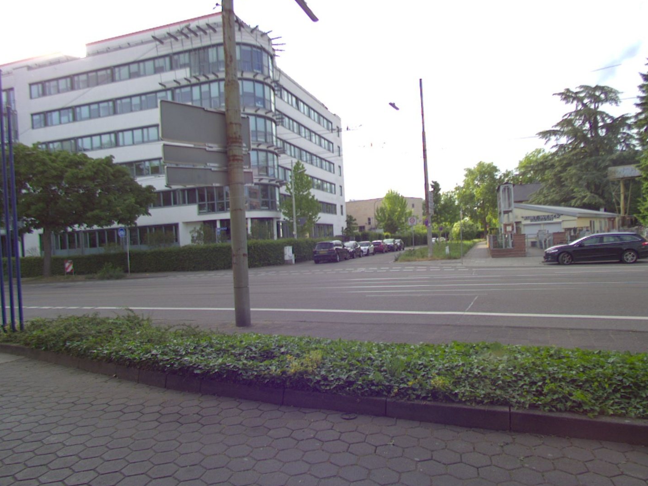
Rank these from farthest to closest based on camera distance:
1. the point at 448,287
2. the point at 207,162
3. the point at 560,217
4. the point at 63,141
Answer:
the point at 63,141 > the point at 560,217 > the point at 448,287 > the point at 207,162

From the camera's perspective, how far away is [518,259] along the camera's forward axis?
2710 centimetres

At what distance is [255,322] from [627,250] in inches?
800

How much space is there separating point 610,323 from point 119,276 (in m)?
29.4

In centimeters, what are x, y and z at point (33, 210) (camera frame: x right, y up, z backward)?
(-1899, 207, -3013)

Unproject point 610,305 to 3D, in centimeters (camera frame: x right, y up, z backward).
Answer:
(639, -135, -999)

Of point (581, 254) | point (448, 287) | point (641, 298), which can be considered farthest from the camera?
point (581, 254)

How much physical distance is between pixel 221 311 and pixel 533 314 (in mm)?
7948

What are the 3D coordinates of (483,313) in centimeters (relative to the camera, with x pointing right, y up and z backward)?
(354, -153, -1000)

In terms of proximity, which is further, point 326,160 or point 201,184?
point 326,160

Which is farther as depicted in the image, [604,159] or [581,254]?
[604,159]

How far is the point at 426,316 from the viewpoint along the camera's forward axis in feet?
33.2

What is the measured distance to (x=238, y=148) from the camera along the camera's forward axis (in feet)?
30.6

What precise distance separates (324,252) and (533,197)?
57589 mm

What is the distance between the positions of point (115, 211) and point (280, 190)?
23.0 meters

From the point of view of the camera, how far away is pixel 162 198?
43.8 metres

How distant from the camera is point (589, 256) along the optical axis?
73.6ft

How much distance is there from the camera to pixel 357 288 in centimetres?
1669

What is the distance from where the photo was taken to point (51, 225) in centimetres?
3363

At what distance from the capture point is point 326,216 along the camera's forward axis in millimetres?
66194

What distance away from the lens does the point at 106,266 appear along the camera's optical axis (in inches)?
1242

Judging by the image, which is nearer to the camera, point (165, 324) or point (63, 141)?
point (165, 324)

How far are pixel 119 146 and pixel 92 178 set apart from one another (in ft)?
52.0
